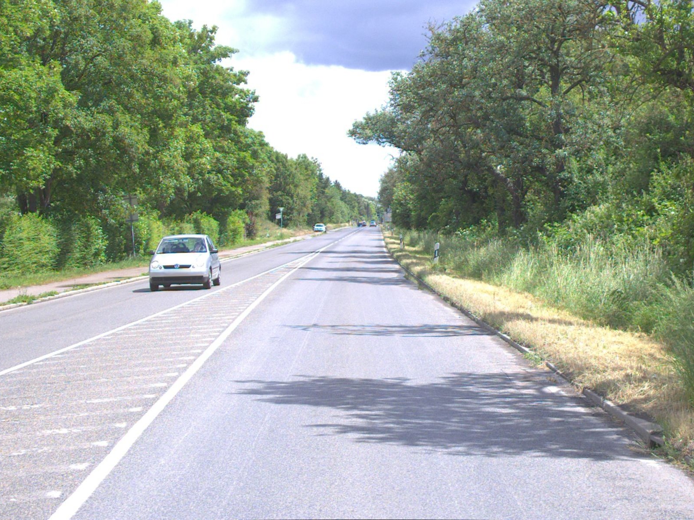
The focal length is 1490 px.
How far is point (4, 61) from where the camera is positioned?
146 feet

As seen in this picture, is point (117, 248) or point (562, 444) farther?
point (117, 248)

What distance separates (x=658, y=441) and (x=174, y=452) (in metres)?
3.50

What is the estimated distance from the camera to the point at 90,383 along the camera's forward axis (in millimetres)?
14764

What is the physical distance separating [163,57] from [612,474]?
47.4 m

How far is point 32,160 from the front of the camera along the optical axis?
4862cm

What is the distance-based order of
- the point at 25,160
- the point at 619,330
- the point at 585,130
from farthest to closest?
the point at 25,160
the point at 585,130
the point at 619,330

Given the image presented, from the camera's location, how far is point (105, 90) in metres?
54.8

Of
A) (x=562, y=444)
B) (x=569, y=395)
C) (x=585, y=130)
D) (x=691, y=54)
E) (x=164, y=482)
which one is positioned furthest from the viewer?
(x=585, y=130)

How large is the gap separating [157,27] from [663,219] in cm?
3519

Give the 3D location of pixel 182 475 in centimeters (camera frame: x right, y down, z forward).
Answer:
(-104, 136, 945)

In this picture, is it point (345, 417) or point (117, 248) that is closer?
point (345, 417)

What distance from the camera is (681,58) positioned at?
22.0 meters

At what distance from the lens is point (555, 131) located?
44933 millimetres

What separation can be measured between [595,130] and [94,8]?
2042 centimetres

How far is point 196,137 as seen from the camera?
69.3m

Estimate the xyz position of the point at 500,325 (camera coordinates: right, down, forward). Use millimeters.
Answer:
(2349, 993, 22690)

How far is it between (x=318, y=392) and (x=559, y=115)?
28.7 meters

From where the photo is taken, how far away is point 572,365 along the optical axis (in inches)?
636

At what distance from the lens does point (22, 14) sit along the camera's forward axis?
148ft

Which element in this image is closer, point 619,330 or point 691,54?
point 619,330

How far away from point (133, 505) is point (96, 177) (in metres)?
48.7

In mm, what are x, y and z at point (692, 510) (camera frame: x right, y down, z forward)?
(1930, 1394, 8300)
